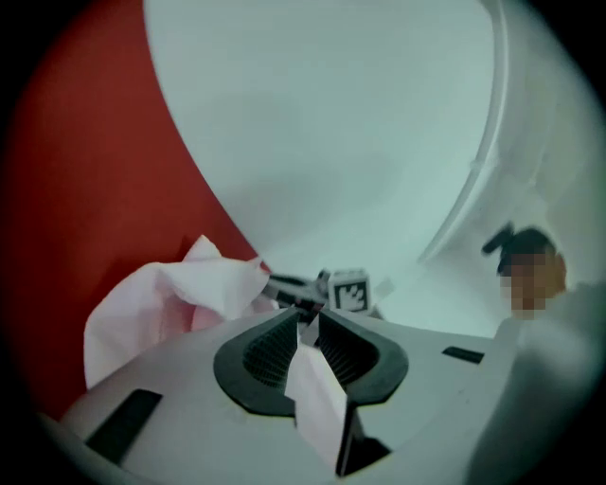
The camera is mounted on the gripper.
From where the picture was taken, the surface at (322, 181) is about 341 millimetres away.
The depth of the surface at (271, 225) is 380 millimetres.
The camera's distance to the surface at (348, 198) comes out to 412 millimetres.
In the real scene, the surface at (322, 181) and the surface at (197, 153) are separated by 276 millimetres, point to point.
